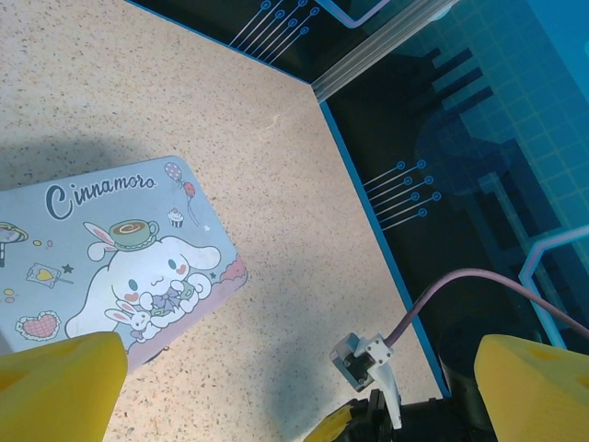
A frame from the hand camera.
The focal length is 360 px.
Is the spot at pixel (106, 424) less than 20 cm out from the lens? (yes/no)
yes

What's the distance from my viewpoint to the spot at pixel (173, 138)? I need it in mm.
424 mm

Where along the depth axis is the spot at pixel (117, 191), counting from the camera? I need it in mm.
255 mm

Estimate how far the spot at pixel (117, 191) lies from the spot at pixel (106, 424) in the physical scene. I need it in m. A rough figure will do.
0.20 m

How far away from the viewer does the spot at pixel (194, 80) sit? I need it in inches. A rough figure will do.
20 in

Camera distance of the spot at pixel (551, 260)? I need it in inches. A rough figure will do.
24 in

